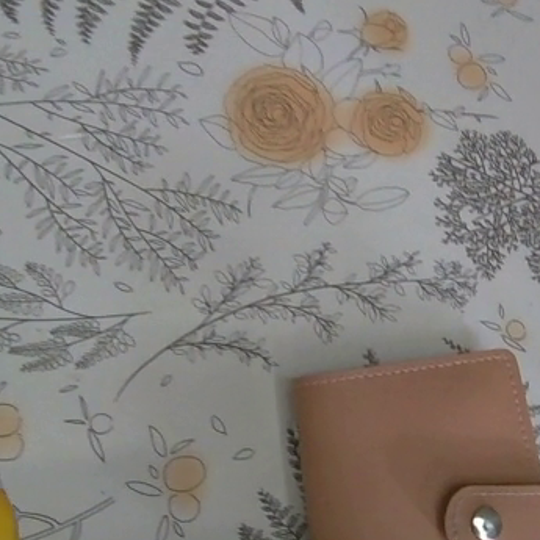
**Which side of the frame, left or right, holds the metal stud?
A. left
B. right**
B. right

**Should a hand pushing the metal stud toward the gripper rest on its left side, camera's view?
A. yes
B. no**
B. no

